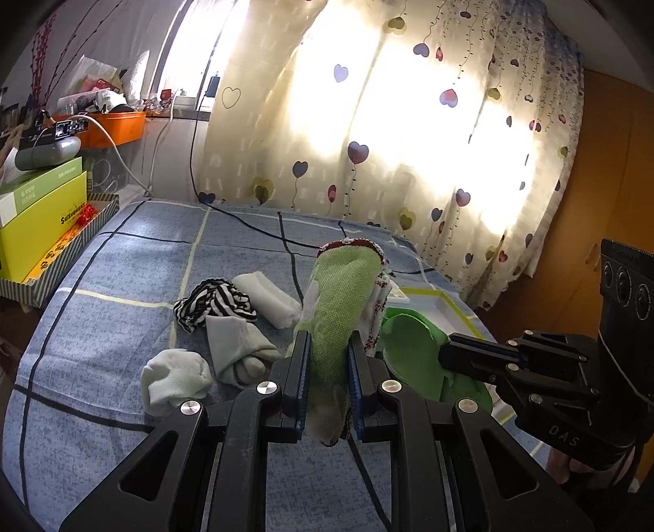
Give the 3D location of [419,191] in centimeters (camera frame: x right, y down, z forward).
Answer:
(30.0, -26.2, 72.3)

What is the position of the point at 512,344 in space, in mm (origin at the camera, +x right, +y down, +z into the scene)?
(121, 45, 125)

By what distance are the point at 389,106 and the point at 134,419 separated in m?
0.81

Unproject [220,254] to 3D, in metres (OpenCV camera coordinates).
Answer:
(-0.168, -0.033, 0.377)

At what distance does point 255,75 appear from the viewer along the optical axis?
39.5 centimetres

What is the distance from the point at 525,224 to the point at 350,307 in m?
1.08

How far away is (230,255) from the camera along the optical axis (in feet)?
1.26

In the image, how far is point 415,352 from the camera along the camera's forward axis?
0.15m

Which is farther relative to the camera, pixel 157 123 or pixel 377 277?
pixel 157 123

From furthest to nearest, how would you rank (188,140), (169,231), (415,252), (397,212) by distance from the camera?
(397,212) → (415,252) → (188,140) → (169,231)

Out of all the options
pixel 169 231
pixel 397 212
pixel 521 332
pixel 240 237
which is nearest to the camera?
pixel 169 231

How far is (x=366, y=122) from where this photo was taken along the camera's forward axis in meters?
0.60

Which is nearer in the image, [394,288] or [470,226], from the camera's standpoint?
[394,288]

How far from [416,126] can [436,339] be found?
2.281 ft

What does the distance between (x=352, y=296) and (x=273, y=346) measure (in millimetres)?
145

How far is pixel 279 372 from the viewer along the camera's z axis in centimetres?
9.0

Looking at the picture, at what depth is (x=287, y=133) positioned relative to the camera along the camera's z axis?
52.7cm

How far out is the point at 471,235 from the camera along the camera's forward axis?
0.83m

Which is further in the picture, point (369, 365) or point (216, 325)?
point (216, 325)

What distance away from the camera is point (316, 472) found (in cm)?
16.7

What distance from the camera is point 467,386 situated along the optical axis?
0.13 m

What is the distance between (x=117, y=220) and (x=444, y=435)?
54.7cm

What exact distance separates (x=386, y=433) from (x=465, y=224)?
3.111 ft
